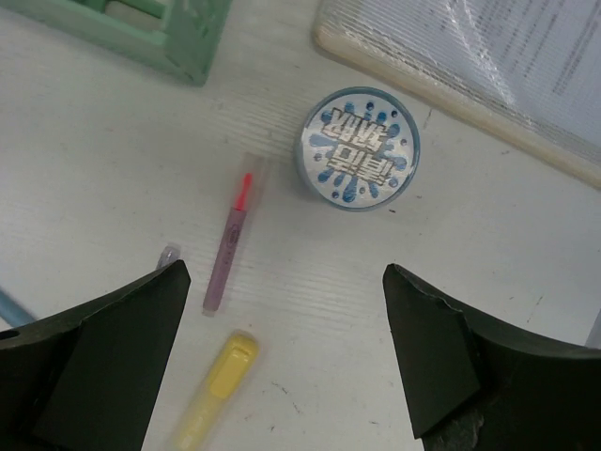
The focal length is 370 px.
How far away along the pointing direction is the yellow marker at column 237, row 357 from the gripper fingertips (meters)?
Roughly 0.015 meters.
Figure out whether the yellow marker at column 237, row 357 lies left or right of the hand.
Left.
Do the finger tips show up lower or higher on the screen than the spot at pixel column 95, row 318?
Higher.
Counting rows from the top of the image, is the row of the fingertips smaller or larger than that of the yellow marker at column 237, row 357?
Smaller.
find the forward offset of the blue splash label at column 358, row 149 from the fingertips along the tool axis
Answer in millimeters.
Roughly 66 millimeters.
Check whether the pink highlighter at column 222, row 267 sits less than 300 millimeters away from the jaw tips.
Yes.
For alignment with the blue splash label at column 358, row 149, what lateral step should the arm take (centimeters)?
3.5 centimeters right.
